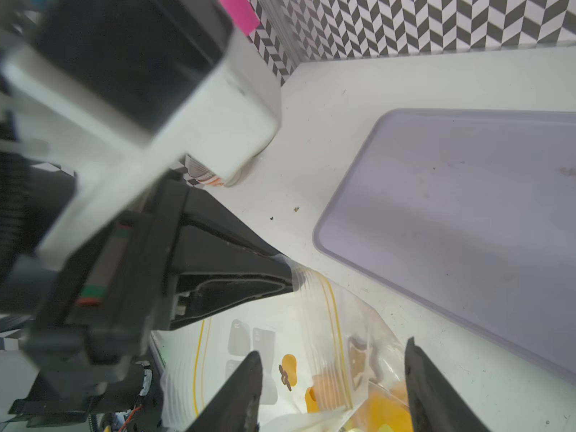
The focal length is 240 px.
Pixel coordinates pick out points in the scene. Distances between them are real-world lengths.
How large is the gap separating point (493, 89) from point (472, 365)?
36.6 centimetres

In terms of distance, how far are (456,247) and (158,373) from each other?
1.524 ft

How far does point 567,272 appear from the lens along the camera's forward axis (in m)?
0.201

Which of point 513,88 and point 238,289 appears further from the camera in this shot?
point 513,88

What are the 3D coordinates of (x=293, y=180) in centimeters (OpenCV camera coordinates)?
(1.4, -6.1, 45.7)

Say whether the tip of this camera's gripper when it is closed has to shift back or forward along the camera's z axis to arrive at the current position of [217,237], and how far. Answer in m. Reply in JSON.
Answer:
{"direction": "forward", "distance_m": 0.044}

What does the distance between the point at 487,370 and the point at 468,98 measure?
1.157 feet

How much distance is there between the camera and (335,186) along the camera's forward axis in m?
0.397

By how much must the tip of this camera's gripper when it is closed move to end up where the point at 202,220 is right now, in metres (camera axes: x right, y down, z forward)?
(-0.054, -0.051, 0.040)

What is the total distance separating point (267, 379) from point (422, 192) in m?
0.300

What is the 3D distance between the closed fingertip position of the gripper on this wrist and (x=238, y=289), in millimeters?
74

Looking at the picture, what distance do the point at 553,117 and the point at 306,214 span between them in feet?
1.135

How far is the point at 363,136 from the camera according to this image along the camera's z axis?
424 mm

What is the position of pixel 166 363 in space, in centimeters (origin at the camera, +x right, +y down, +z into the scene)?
(-19.2, 22.0, 40.2)

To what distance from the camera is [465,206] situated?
27.7 centimetres

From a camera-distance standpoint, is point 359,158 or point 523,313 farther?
point 359,158

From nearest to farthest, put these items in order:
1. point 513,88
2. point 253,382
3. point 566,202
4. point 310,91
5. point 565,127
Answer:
1. point 253,382
2. point 566,202
3. point 565,127
4. point 513,88
5. point 310,91

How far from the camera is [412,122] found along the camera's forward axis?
1.264 feet

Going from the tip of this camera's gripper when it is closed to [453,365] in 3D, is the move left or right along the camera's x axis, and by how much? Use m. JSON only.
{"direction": "right", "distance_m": 0.148}

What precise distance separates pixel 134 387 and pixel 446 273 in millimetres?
467

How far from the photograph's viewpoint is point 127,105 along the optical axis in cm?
6.3

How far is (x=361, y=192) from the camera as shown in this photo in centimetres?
36.3

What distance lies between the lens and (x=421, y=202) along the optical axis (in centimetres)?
30.9

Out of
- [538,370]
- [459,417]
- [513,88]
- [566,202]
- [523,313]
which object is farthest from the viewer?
[513,88]

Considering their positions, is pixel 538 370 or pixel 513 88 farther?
pixel 513 88

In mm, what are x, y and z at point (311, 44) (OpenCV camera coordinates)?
(68, -426, 652)

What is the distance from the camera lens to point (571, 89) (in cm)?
28.4
